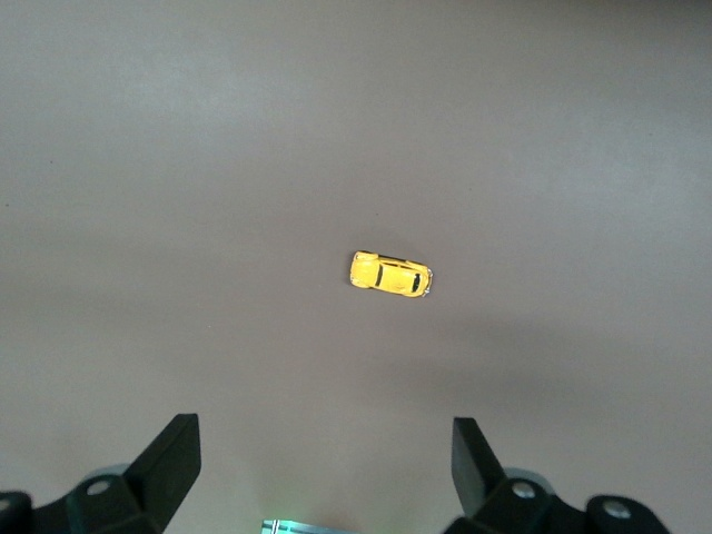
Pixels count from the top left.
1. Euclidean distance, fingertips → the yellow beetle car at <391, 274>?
40.4 centimetres
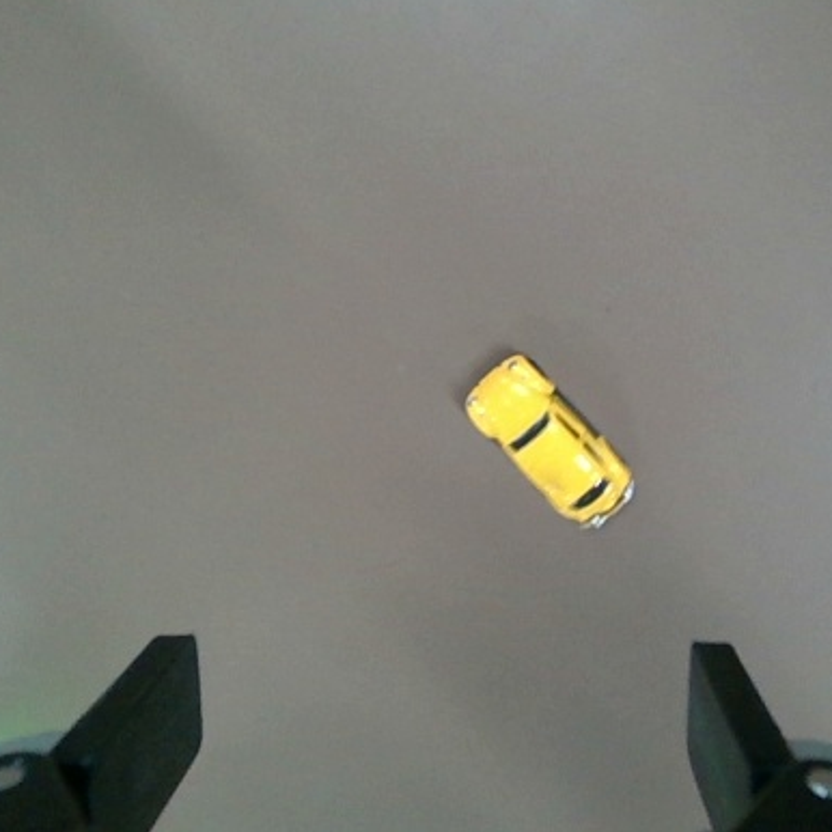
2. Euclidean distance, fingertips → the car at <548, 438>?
29.8 centimetres
